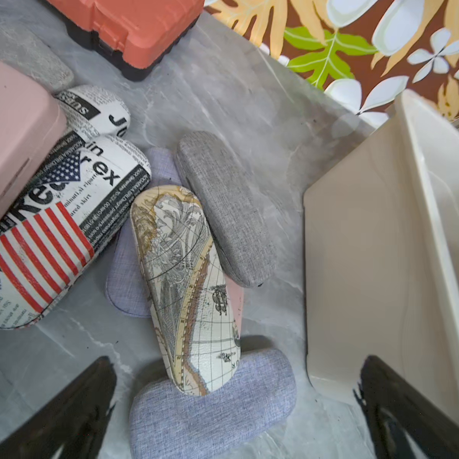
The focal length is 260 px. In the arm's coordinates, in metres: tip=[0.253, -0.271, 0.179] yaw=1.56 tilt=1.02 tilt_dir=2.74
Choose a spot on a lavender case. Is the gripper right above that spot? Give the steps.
Lavender case: pixel (212, 409)
Spot straight below the gripper: (135, 363)
Gap right in the image ≈ 0.060 m
Gap up in the image ≈ -0.032 m
Image right, in the arm's axes = (cos(yaw), sin(yaw)) = (cos(1.56), sin(1.56)) = (0.011, 1.000)
Image up, in the arm's axes = (-sin(yaw), cos(yaw)) = (-1.000, 0.011)
Move = gap right × image right + gap up × image up = 0.060 × (0.011, 1.000) + (-0.032) × (-1.000, 0.011) = (0.033, 0.060) m
New position = tip + move = (0.253, -0.271) + (0.033, 0.060) = (0.286, -0.211) m
Length of the move = √(0.033² + 0.060²) = 0.068 m
Lined up (within 0.02 m)? 0.068 ≥ 0.02, so no
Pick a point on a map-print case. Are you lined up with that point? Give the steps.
Map-print case: pixel (185, 286)
Spot straight below the gripper: (135, 363)
Gap right in the image ≈ 0.014 m
Gap up in the image ≈ 0.051 m
Image right, in the arm's axes = (cos(yaw), sin(yaw)) = (cos(1.56), sin(1.56)) = (0.011, 1.000)
Image up, in the arm's axes = (-sin(yaw), cos(yaw)) = (-1.000, 0.011)
Move = gap right × image right + gap up × image up = 0.014 × (0.011, 1.000) + 0.051 × (-1.000, 0.011) = (-0.051, 0.015) m
New position = tip + move = (0.253, -0.271) + (-0.051, 0.015) = (0.202, -0.256) m
Length of the move = √((-0.051)² + 0.015²) = 0.053 m
Lined up (within 0.02 m)? 0.053 ≥ 0.02, so no
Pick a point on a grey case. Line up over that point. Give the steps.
Grey case: pixel (224, 207)
Spot straight below the gripper: (135, 363)
Gap right in the image ≈ 0.045 m
Gap up in the image ≈ 0.123 m
Image right, in the arm's axes = (cos(yaw), sin(yaw)) = (cos(1.56), sin(1.56)) = (0.011, 1.000)
Image up, in the arm's axes = (-sin(yaw), cos(yaw)) = (-1.000, 0.011)
Move = gap right × image right + gap up × image up = 0.045 × (0.011, 1.000) + 0.123 × (-1.000, 0.011) = (-0.123, 0.046) m
New position = tip + move = (0.253, -0.271) + (-0.123, 0.046) = (0.130, -0.225) m
Length of the move = √((-0.123)² + 0.046²) = 0.131 m
Lined up to begin with (within 0.02 m)? 0.131 ≥ 0.02, so no
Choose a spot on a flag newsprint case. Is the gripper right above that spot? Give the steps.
Flag newsprint case: pixel (50, 238)
Spot straight below the gripper: (135, 363)
Gap right in the image ≈ -0.080 m
Gap up in the image ≈ 0.077 m
Image right, in the arm's axes = (cos(yaw), sin(yaw)) = (cos(1.56), sin(1.56)) = (0.011, 1.000)
Image up, in the arm's axes = (-sin(yaw), cos(yaw)) = (-1.000, 0.011)
Move = gap right × image right + gap up × image up = -0.080 × (0.011, 1.000) + 0.077 × (-1.000, 0.011) = (-0.078, -0.079) m
New position = tip + move = (0.253, -0.271) + (-0.078, -0.079) = (0.175, -0.350) m
Length of the move = √((-0.078)² + (-0.079)²) = 0.111 m
Lined up (within 0.02 m)? 0.111 ≥ 0.02, so no
